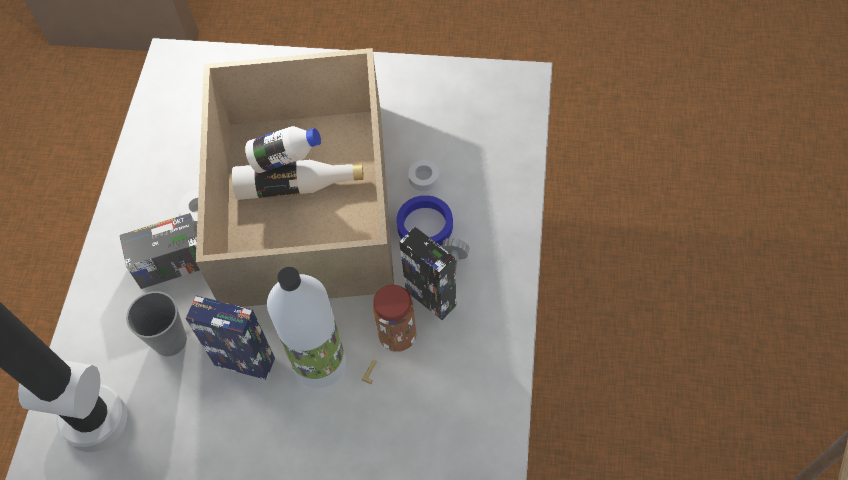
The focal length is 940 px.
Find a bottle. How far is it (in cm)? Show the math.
Position in the image: (291, 179)
Endpoints: (232, 183), (362, 171)
Size in pixels = √((362 - 232)² + (183 - 171)²) = 131 px
Actual size ≈ 23.2 cm
Distance = focal length · actual size / size in pixels = 940 · 23.2 / 131 = 166.5 cm
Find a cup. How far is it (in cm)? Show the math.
Position in the image: (155, 320)
Endpoints: (145, 294), (165, 355)
Size in pixels = √((165 - 145)² + (355 - 294)²) = 64 px
Actual size ≈ 10.6 cm
Distance = focal length · actual size / size in pixels = 940 · 10.6 / 64 = 155.7 cm
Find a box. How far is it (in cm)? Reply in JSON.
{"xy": [428, 272], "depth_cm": 147.2}
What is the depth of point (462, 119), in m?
1.796
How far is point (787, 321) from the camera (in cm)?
232.2
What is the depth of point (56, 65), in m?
2.830
